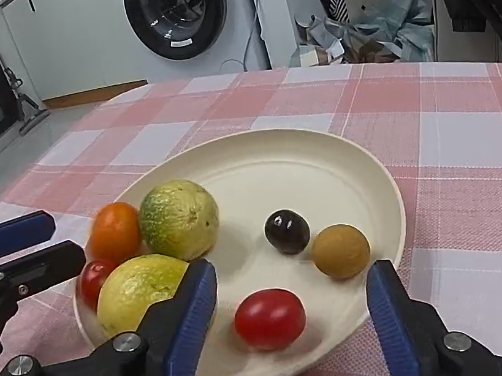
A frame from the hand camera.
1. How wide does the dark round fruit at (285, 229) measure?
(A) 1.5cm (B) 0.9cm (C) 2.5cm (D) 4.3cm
(C)
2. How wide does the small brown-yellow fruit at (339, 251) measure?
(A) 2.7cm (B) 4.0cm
(A)
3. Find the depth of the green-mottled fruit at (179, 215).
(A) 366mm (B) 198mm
(B)
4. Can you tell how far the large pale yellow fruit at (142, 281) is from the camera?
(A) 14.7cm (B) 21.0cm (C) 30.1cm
(A)
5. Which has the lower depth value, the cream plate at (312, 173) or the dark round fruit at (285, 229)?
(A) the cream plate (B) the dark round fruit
(B)
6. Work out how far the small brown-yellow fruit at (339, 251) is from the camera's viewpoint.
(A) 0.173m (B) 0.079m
(A)
